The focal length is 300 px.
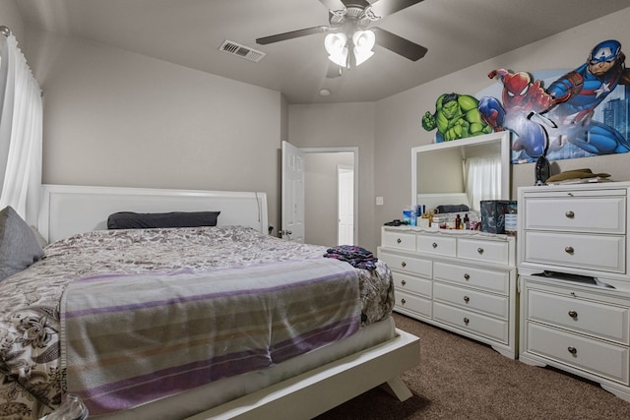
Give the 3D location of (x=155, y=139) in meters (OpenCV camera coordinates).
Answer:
(-1.63, -0.72, 3.08)

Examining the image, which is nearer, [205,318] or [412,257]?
[205,318]

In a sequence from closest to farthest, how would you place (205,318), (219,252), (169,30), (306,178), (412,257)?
(205,318) → (219,252) → (169,30) → (412,257) → (306,178)

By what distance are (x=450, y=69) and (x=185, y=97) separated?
9.31 feet

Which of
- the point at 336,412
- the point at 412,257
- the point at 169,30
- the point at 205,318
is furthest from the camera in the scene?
the point at 412,257

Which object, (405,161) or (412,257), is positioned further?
(405,161)

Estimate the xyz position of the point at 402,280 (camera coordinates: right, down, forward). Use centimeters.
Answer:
(92, 75, 317)

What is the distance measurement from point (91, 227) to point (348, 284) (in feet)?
8.12

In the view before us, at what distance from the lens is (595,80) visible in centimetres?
231

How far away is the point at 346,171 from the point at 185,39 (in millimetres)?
3930

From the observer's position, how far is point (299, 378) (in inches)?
52.6

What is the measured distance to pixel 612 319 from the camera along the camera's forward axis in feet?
6.04

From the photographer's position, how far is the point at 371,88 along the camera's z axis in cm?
370

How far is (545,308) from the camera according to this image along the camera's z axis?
83.4 inches

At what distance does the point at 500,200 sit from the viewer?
2744 millimetres

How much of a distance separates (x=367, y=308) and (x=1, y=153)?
219 cm

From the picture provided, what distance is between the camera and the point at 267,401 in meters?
1.18

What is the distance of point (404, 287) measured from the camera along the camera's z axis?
10.3 feet

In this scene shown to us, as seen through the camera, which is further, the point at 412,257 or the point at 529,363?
the point at 412,257

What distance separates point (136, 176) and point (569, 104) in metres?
3.90

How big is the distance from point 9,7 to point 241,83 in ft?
6.41

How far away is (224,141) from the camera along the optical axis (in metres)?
3.51

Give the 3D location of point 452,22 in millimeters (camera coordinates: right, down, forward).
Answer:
(1086, -1487, 2385)
